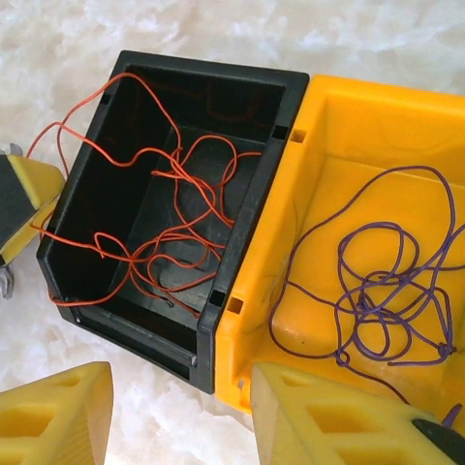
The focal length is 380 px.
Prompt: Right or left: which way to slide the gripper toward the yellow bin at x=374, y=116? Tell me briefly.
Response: I'm going with right.

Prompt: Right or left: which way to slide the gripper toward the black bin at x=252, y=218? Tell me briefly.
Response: I'm going with right.

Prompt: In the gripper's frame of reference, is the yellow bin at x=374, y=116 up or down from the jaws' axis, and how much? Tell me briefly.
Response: Just 4.4 cm up.

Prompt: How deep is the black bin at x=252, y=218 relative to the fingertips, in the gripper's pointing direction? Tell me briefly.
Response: Around 10.3 cm to go.

